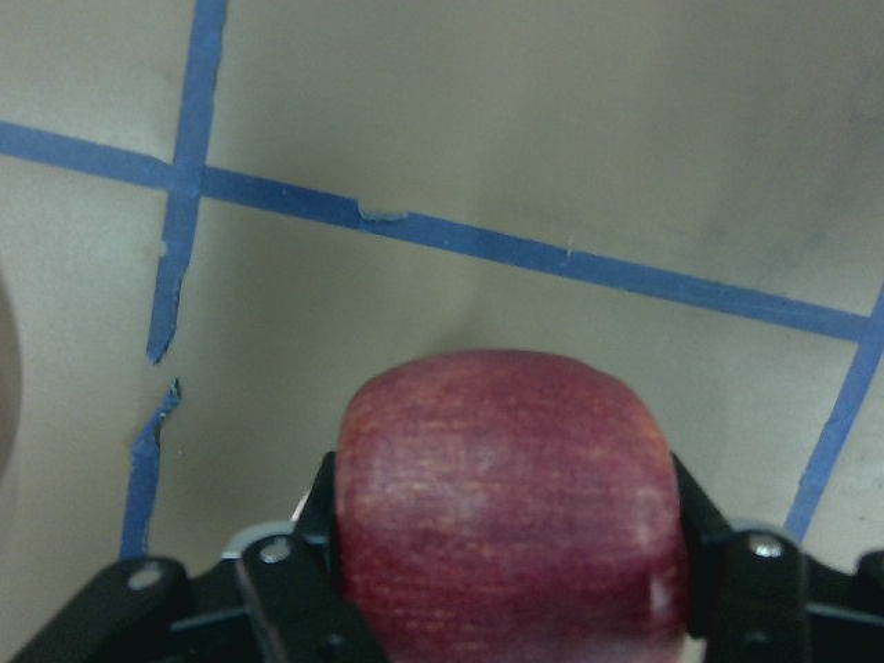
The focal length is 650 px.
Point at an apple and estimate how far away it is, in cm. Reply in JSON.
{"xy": [507, 493], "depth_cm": 10.7}
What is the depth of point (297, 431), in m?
0.226
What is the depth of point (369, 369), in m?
0.222
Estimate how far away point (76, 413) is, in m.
0.220
